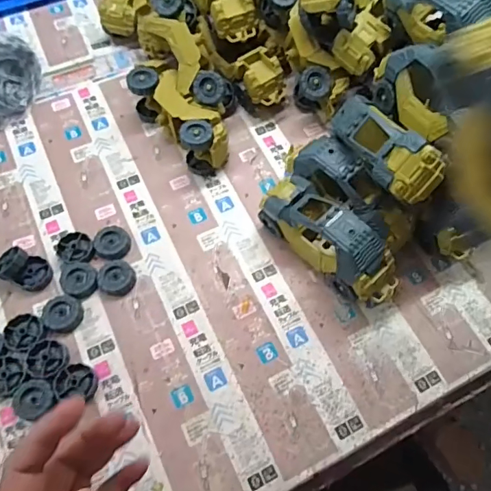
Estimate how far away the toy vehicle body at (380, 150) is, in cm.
45.6
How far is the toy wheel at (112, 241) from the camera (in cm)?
50.7
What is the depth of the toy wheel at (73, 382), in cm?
44.2
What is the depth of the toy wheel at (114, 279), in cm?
48.9
